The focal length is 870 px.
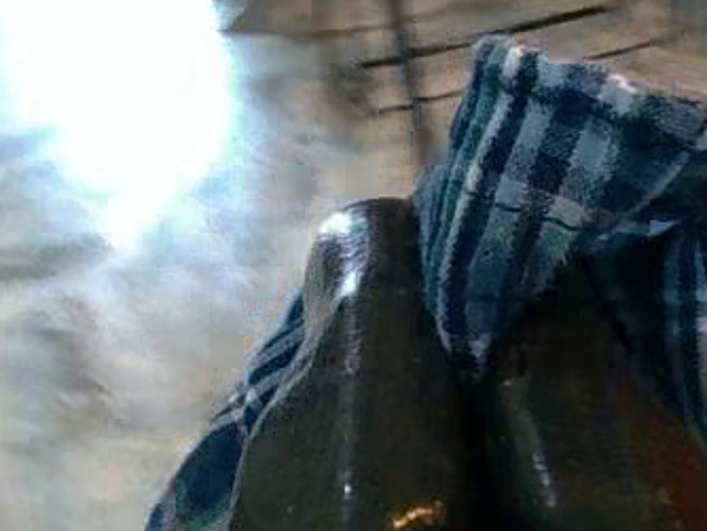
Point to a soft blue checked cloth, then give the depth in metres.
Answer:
(633, 223), 0.075 metres

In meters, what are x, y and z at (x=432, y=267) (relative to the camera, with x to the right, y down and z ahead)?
(0.007, 0.000, 0.074)

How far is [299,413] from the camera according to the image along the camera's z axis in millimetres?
65

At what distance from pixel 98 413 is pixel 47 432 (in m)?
0.059

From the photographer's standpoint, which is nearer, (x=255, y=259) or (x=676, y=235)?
(x=676, y=235)

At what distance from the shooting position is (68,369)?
109.0 centimetres

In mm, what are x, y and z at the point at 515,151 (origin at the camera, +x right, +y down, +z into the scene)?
(13, -9, 68)

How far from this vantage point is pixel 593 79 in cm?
6.6

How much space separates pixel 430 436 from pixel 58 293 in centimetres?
120.5

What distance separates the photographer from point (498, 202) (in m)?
0.069

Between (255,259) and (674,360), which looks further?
(255,259)

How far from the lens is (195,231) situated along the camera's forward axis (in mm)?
1247

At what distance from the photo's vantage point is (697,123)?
6.6 cm

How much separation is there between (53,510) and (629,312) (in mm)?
964

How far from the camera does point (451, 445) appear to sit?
63 millimetres

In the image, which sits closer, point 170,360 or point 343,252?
point 343,252

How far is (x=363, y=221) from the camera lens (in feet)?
0.282
